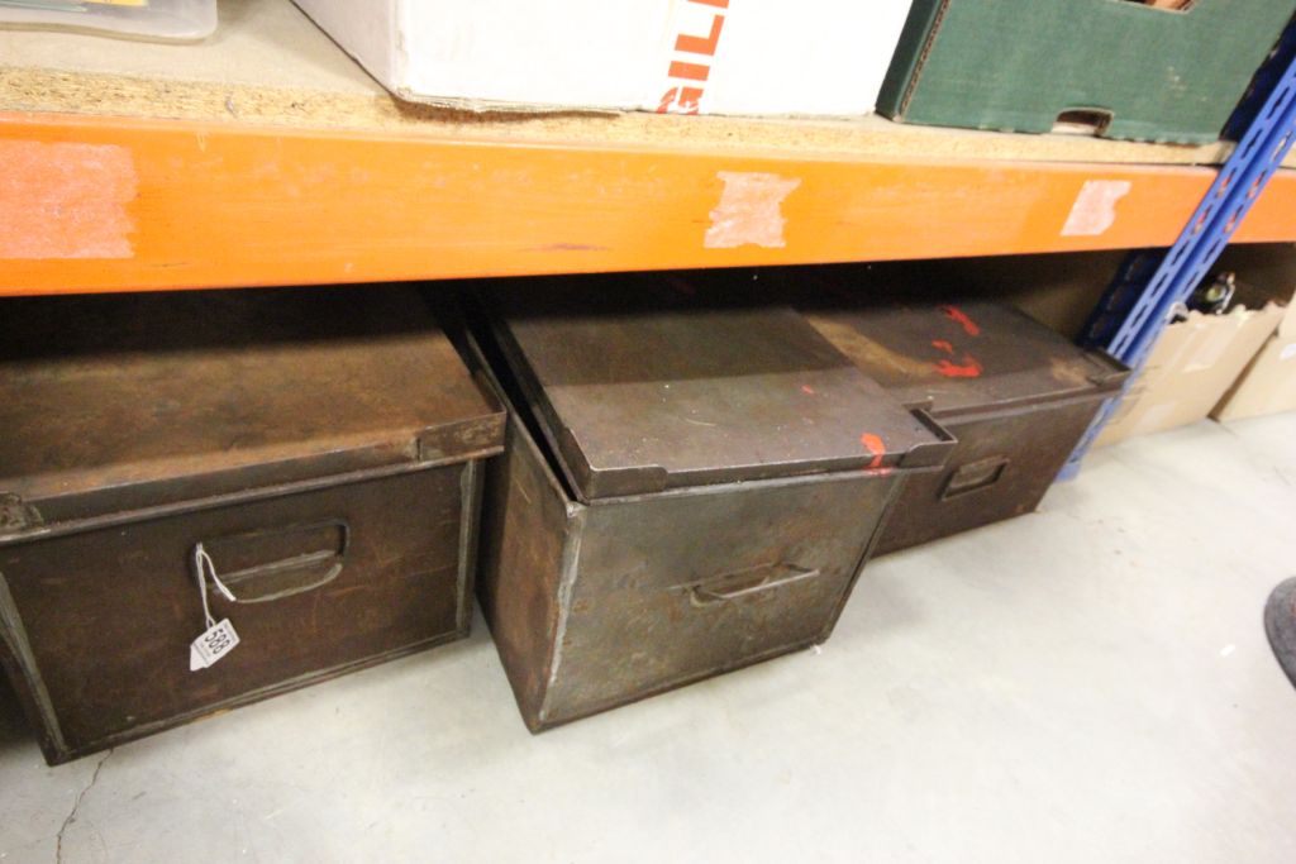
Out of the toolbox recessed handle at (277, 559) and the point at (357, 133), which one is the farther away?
the toolbox recessed handle at (277, 559)
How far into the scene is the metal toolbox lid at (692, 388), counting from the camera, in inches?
roughly 35.1 in
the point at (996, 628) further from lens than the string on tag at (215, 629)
yes
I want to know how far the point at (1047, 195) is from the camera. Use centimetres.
roughly 96.5 cm
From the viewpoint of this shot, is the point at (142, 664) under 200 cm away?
yes
